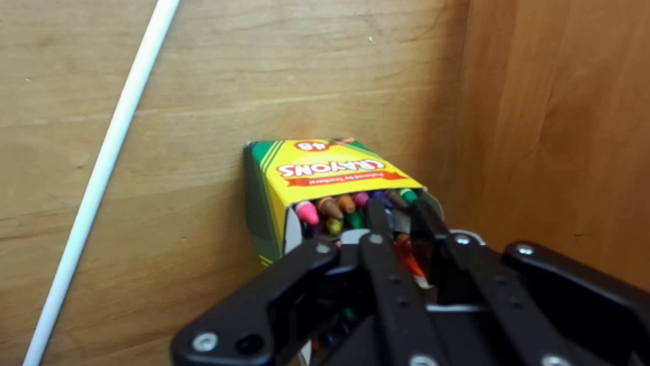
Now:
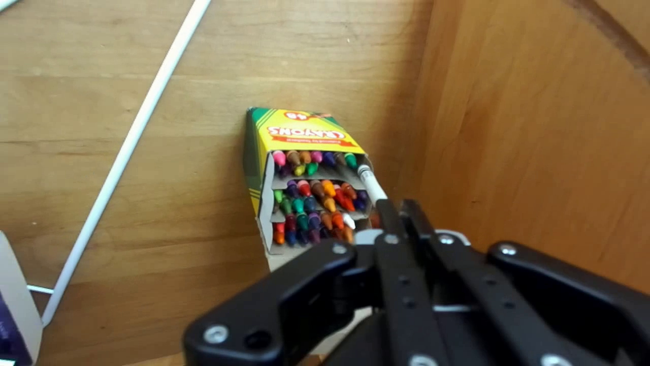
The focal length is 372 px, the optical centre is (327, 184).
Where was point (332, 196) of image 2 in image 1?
hidden
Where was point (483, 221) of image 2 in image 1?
[600, 262]
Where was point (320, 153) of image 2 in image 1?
[365, 195]
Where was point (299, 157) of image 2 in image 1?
[339, 206]
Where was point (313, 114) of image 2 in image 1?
[332, 141]
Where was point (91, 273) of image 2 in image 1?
out of view
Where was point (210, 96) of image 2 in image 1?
[194, 133]
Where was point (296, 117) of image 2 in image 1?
[312, 147]
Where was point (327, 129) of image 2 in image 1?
[358, 158]
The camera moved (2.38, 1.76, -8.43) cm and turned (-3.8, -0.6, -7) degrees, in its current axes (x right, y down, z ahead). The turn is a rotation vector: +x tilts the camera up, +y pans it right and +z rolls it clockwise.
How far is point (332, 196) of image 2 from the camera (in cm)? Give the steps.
In image 1: hidden, so can't triangulate
Estimated depth ≈ 26.2 cm
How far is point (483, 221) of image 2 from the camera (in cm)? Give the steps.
In image 1: (600, 262)
Lens distortion: small
Without the rotation = (600, 262) rotated by (3.8, 0.6, 7) degrees = (592, 270)
Shift in x = 592 − 483 = 109 px
Pixels from centre = 592 − 327 = 265 px
Depth = (focal length × move right − pixels from centre × move ahead) / shift = (372 × 2.38 − 265 × (-8.43)) / 109 = (885.36 − (-2233.95)) / 109 = 3119.31 / 109 = 28.6 cm
